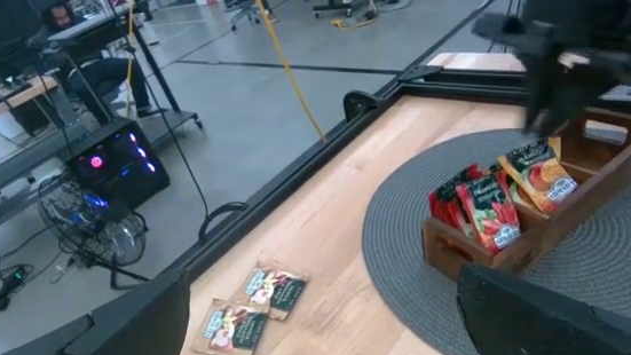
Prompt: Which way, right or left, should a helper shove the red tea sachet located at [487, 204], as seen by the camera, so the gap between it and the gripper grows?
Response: right

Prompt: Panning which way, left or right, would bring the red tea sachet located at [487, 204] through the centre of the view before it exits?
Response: right

